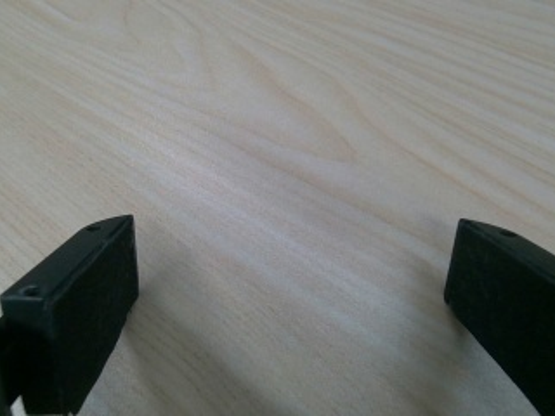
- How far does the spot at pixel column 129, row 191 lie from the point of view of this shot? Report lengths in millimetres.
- 114mm.
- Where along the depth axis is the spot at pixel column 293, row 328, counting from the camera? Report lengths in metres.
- 0.097m.
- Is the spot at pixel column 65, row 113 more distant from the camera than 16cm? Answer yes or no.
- No.
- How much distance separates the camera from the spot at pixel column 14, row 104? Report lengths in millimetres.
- 128mm.
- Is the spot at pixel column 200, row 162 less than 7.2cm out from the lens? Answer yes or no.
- No.
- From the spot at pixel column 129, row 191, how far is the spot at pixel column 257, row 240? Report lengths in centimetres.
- 4.3cm.
